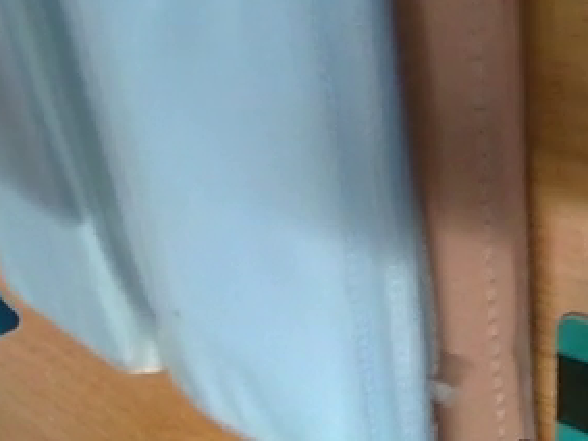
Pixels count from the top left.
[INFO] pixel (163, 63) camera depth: 11.9 cm.
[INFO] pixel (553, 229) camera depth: 9.8 cm.
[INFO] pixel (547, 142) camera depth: 9.3 cm.
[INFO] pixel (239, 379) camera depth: 14.5 cm.
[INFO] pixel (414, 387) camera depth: 11.5 cm.
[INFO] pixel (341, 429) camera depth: 13.0 cm.
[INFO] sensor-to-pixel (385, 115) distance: 9.5 cm.
